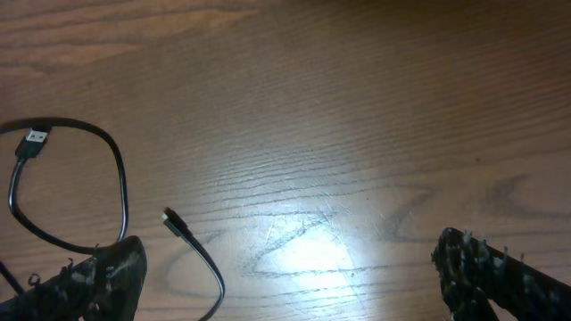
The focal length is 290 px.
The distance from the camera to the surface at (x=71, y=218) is 11 in.
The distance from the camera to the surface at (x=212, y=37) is 9 in.
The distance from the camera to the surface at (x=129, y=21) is 9 in.
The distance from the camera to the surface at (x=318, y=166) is 10 in.
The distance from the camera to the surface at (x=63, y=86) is 10 in.
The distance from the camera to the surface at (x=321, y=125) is 10 in.
